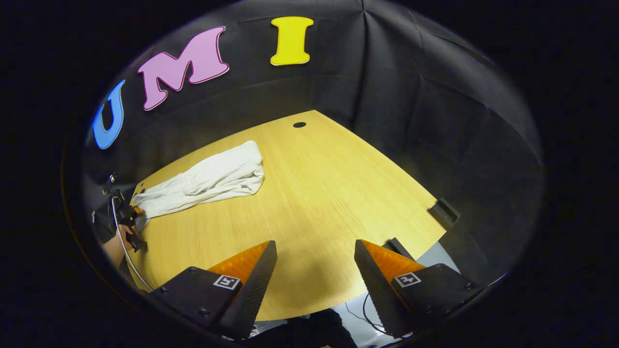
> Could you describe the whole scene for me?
A light wooden table stands in front of black curtains, with a pale piece of fabric lying on its left side and a hand-held device beside it. Large blue, pink and yellow letters hang on the curtain above. Two black gripper fingers with orange parts reach in from the bottom of the view.
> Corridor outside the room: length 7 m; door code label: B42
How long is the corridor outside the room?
The corridor is 7 m long.
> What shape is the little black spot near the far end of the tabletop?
Round, like an oval from here
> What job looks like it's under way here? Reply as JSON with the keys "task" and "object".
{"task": "handling or folding fabric", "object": "white cloth"}
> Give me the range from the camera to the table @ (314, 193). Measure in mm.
Approx. 355 millimetres
